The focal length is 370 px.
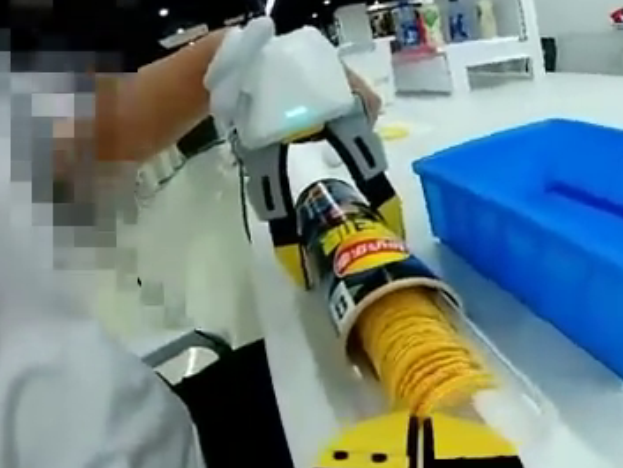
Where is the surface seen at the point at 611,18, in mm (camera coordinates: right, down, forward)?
(2020, -1643, 1699)

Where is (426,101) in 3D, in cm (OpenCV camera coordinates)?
(33.2, -40.7, 104.3)

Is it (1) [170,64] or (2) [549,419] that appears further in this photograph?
(1) [170,64]

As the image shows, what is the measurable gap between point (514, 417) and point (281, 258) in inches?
8.07

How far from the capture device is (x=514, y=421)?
0.459ft

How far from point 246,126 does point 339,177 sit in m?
0.37

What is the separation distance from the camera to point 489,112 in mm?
703

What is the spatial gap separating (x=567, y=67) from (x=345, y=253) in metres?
2.27

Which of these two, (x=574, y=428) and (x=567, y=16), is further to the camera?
(x=567, y=16)

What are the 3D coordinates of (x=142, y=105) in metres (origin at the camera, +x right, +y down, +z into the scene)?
(-0.177, -0.122, 0.330)

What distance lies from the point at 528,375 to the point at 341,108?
0.596 feet

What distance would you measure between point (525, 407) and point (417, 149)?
509 mm

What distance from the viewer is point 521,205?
169mm

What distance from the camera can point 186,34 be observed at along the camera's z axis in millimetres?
4727

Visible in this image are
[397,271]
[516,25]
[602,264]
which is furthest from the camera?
[516,25]

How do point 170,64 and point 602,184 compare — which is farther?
point 170,64

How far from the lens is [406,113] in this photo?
92.7 cm

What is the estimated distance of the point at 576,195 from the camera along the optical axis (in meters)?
0.28

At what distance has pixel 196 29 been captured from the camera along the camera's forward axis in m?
4.78

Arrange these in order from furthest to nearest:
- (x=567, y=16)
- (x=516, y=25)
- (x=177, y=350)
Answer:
(x=567, y=16) > (x=516, y=25) > (x=177, y=350)

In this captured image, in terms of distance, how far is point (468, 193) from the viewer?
0.694 feet

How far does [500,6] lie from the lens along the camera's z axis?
1.00m
